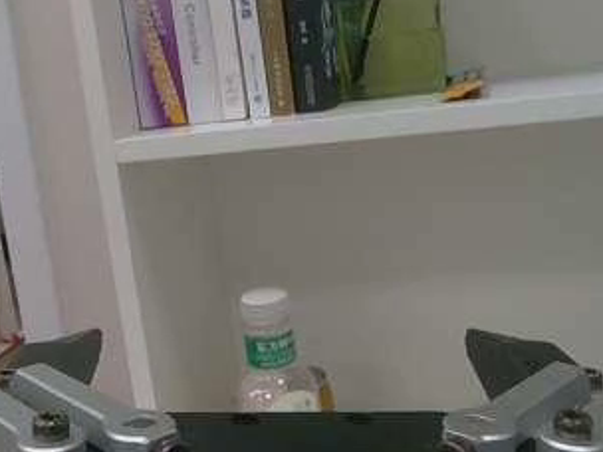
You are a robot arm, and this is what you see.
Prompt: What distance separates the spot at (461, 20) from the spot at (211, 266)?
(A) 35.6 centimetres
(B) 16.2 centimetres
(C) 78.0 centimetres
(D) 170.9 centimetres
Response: (A)

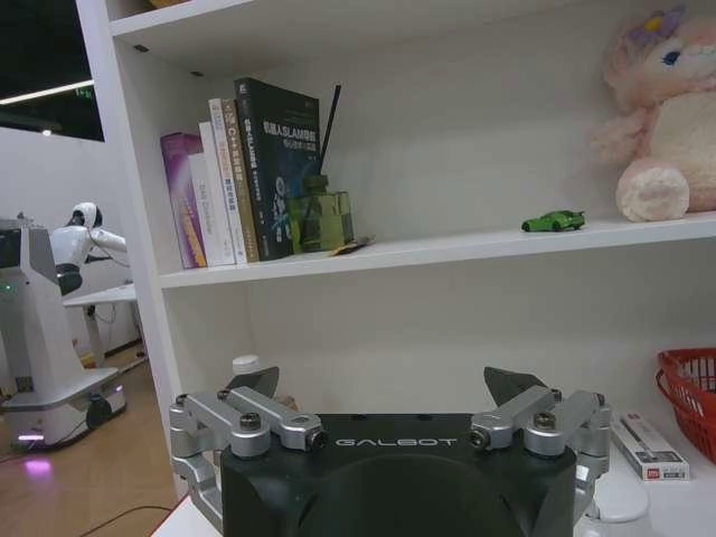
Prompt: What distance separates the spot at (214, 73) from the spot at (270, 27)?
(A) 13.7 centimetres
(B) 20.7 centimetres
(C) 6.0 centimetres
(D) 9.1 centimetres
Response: (B)

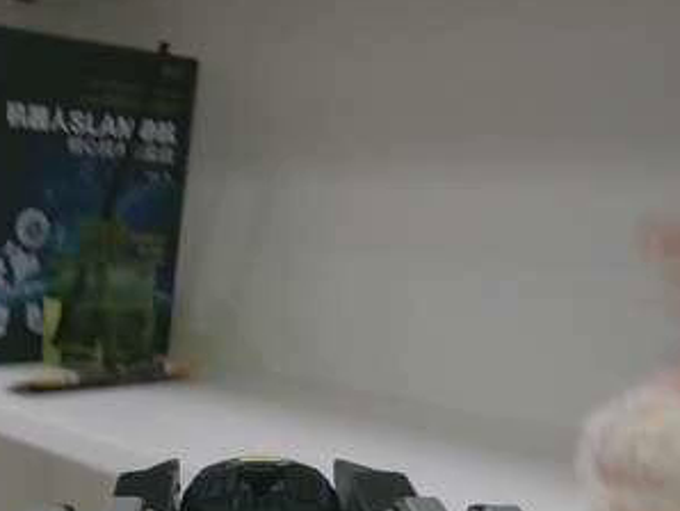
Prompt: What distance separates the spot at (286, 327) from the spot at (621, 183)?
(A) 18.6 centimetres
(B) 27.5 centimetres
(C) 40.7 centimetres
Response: (B)

